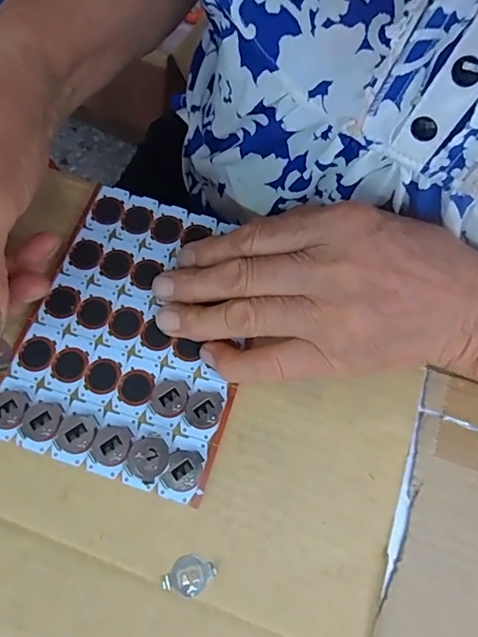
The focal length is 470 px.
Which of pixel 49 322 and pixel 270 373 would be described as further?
pixel 49 322

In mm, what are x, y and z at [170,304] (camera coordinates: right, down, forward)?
(-36, -7, 244)

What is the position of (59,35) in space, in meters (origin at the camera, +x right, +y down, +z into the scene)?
(-0.090, -0.141, 0.230)

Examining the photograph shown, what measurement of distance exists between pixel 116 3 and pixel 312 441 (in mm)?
264

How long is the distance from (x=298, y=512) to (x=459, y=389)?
10.5 centimetres

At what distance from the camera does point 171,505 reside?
221 mm

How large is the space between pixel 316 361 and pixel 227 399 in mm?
53

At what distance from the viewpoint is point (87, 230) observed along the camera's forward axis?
264 millimetres

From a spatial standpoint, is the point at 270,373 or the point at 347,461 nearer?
the point at 270,373

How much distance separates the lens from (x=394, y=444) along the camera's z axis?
239mm

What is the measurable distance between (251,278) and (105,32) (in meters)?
0.170

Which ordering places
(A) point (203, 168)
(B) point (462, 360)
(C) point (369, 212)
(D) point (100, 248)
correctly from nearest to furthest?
(C) point (369, 212), (B) point (462, 360), (D) point (100, 248), (A) point (203, 168)

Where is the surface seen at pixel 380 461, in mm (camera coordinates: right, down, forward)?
(70, 70, 235)

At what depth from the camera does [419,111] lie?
0.676 ft

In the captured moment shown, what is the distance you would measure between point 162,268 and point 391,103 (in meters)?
0.140

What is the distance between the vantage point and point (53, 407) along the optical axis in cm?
22.9

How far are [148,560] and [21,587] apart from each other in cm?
5.5

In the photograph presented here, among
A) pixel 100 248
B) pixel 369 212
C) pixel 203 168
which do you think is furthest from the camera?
pixel 203 168

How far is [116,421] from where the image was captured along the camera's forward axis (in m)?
0.231

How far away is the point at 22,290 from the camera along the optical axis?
0.217 m

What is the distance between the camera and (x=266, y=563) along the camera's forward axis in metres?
0.214

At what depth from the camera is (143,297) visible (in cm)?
25.4

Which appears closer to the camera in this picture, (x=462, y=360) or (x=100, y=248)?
(x=462, y=360)
